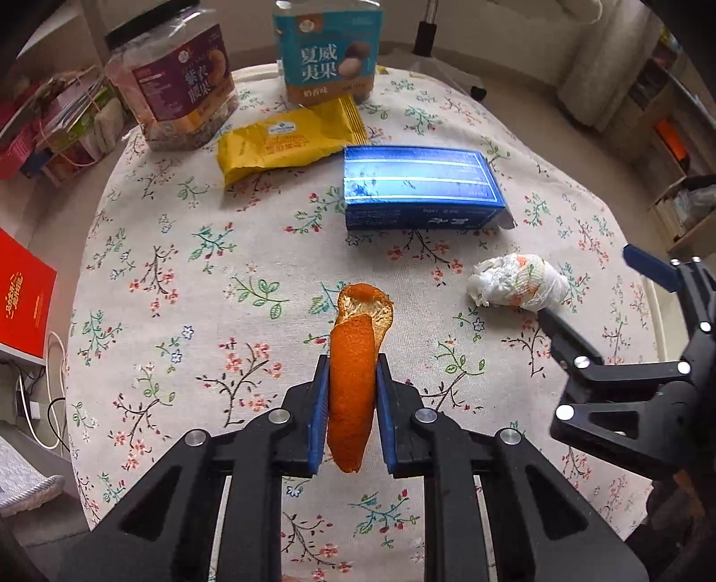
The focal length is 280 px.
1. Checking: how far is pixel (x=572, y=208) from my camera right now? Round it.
9 inches
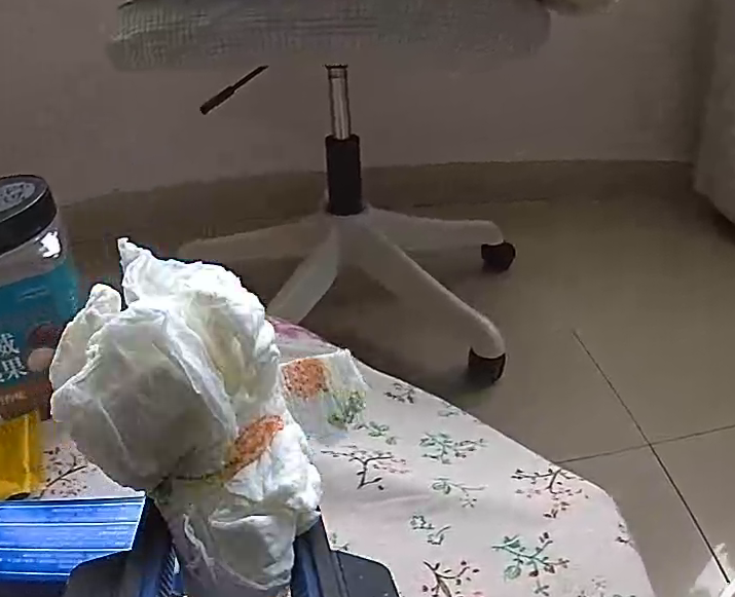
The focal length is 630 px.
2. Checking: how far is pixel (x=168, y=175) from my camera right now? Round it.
49 inches
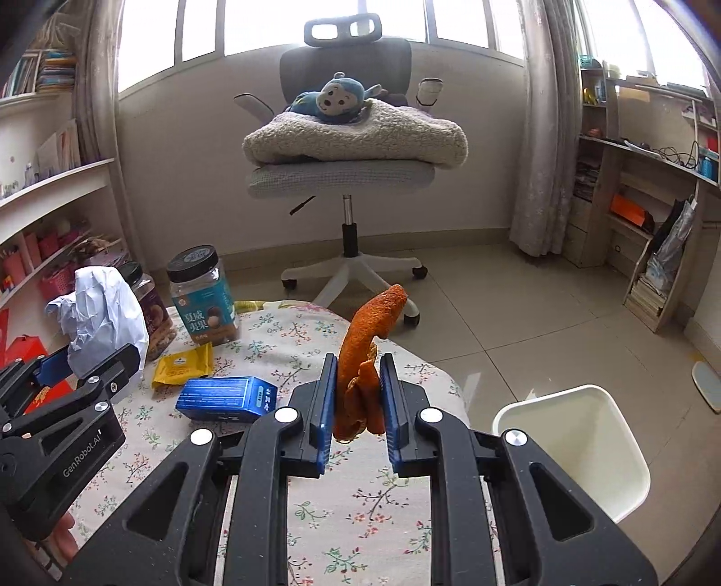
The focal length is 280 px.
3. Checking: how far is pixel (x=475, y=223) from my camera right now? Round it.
54 inches
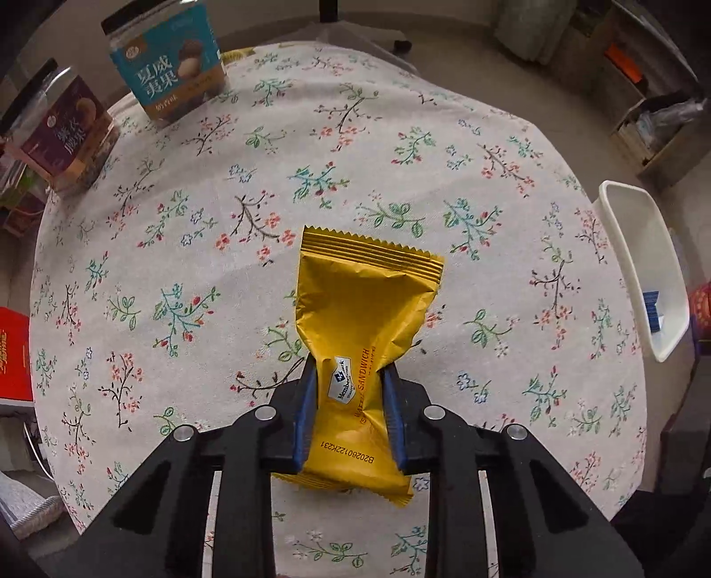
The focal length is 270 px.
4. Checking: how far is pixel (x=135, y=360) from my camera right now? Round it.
5 inches
